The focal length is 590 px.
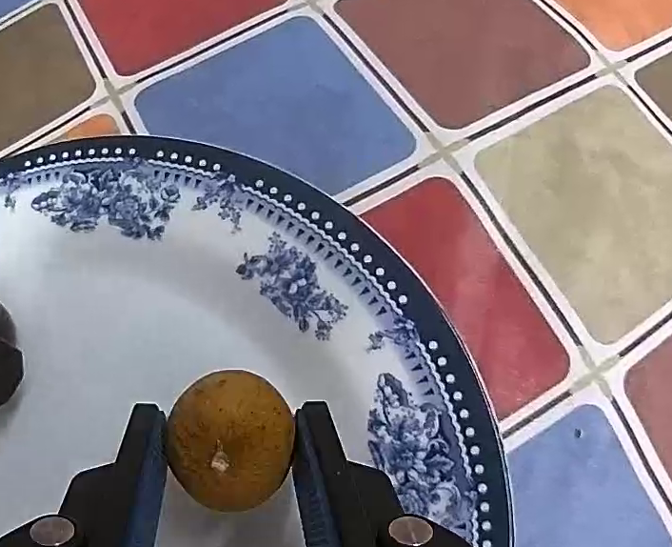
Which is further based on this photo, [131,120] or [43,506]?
[131,120]

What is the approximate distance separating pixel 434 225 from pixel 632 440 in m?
0.081

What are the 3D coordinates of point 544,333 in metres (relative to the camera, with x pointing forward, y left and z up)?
(0.150, -0.056, -0.016)

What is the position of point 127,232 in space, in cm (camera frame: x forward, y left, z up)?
(15.4, 5.7, 1.1)

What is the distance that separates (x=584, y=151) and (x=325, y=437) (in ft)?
0.400

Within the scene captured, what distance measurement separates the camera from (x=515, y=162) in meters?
0.168

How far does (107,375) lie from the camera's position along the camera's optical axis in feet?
0.471

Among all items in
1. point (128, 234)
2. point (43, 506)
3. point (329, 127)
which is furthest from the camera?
point (329, 127)

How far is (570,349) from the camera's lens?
5.82 inches

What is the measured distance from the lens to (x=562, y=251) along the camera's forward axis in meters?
0.158

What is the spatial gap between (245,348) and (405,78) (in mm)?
99

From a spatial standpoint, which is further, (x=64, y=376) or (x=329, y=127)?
(x=329, y=127)

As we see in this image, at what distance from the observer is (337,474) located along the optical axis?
9.4cm

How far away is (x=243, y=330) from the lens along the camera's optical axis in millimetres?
146

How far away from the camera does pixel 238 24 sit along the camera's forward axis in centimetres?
19.2

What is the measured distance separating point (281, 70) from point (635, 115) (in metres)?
0.120

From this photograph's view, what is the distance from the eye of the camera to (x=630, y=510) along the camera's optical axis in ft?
0.432

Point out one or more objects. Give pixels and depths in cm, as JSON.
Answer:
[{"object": "brown fruit", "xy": [229, 438], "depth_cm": 10.3}]
